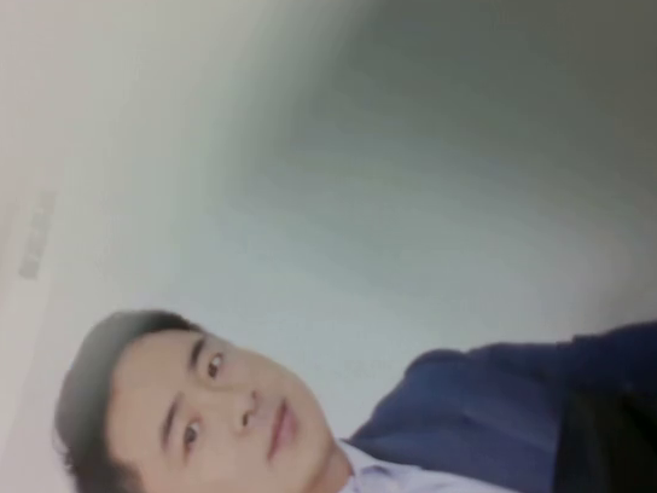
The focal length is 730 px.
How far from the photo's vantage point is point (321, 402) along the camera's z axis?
14.8cm

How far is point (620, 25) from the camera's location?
5.18 inches

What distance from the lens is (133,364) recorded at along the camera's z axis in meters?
0.16

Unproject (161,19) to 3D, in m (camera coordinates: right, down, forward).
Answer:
(-0.036, -0.049, 0.161)

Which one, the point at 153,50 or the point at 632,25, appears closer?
the point at 632,25

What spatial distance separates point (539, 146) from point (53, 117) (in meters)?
0.11

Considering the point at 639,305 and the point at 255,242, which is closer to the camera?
the point at 639,305

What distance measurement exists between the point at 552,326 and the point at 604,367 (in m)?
0.01

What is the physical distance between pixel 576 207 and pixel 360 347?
0.160 feet

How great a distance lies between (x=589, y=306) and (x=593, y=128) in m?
0.03

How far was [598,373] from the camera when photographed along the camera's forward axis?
0.435ft

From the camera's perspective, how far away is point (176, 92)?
0.16 metres

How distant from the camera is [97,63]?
16.6 cm

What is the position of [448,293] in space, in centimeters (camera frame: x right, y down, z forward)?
(2.3, 0.9, 14.1)

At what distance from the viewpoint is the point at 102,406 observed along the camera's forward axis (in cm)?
16.4

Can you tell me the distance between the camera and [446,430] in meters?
0.14

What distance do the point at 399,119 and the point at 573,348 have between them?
0.178ft

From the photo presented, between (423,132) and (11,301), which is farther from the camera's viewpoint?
(11,301)

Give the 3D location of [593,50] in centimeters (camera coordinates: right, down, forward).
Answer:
(4.7, -3.5, 13.3)

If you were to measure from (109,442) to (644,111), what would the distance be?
128 millimetres

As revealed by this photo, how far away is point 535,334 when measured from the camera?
13.6 cm
